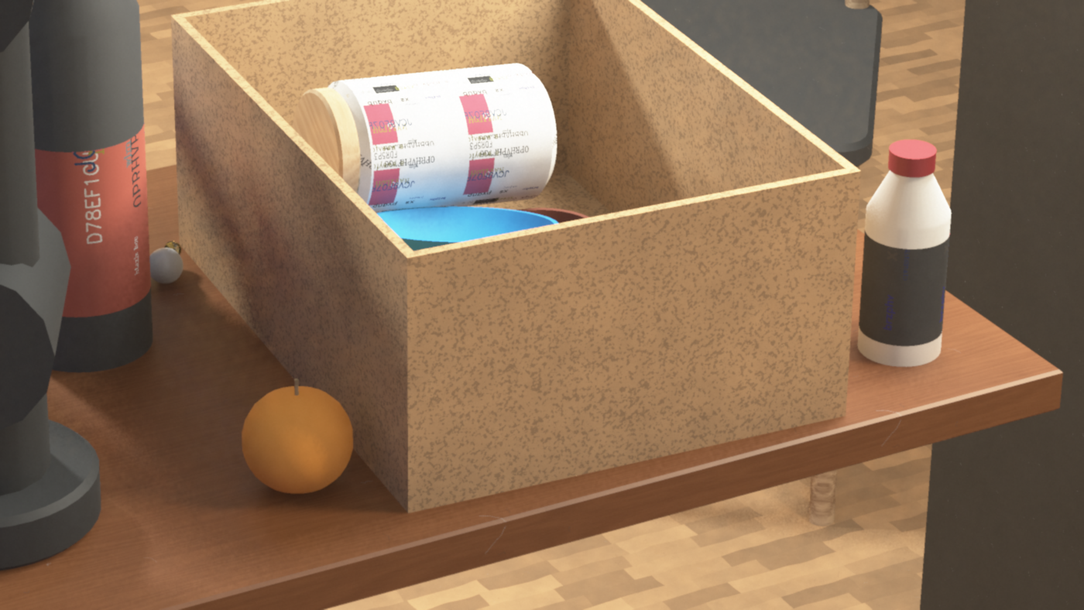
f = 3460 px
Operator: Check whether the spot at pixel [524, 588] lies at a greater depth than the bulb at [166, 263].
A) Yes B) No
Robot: A) Yes
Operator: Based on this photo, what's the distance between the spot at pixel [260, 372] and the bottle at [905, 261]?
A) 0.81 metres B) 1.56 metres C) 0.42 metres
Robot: C) 0.42 metres
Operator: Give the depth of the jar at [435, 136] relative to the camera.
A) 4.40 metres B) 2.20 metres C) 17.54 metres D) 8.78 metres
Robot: B) 2.20 metres
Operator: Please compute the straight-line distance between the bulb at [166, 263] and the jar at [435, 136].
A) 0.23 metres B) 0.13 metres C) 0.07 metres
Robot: A) 0.23 metres
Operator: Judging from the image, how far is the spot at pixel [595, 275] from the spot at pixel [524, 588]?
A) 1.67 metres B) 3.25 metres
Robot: A) 1.67 metres
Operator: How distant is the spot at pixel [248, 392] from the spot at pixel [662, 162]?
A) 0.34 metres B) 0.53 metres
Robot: A) 0.34 metres
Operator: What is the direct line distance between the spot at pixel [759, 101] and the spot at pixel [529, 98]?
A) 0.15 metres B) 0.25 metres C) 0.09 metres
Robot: A) 0.15 metres
